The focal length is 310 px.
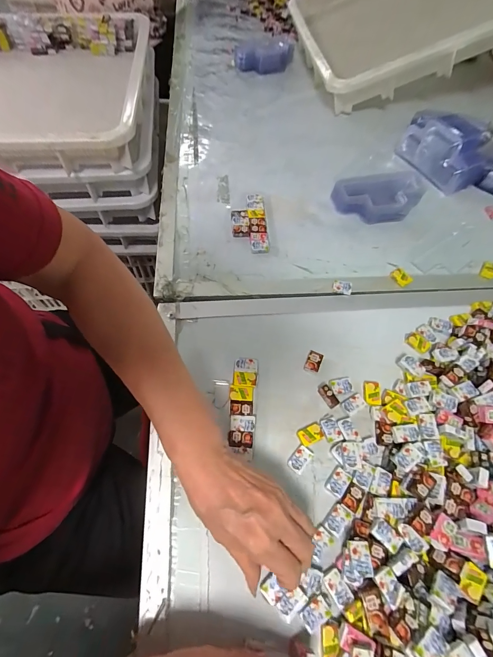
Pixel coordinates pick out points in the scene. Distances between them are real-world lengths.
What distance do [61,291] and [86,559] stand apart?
1.133ft

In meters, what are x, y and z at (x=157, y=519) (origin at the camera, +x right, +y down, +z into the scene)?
(-0.085, 0.184, 0.291)

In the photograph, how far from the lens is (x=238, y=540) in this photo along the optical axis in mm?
231

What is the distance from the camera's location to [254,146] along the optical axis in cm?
60.9

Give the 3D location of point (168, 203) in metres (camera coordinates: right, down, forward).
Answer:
(-0.126, -0.200, 0.502)

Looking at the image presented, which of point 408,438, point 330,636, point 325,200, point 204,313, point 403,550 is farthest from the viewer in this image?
point 325,200

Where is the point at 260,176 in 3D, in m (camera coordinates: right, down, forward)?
(0.024, -0.268, 0.564)

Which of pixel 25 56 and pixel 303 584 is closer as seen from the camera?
pixel 303 584

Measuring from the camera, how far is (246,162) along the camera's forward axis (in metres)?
0.58

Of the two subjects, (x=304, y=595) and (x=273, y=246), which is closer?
(x=304, y=595)

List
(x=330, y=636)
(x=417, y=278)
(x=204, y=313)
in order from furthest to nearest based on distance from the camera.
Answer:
1. (x=417, y=278)
2. (x=204, y=313)
3. (x=330, y=636)

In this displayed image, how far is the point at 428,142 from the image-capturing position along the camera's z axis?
0.55 meters

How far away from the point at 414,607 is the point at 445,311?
33.3 cm

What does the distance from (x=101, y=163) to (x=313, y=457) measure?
1.790ft

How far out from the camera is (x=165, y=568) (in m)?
0.27

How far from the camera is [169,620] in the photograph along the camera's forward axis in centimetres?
25.9

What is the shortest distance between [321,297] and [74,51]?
30.34 inches

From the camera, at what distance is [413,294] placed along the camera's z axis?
44.6cm

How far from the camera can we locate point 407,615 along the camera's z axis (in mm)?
252

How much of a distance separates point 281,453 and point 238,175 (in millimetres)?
465

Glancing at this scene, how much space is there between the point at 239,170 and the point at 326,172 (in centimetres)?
15.3

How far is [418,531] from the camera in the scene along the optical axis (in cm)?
28.5

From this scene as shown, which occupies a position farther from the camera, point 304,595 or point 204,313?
point 204,313
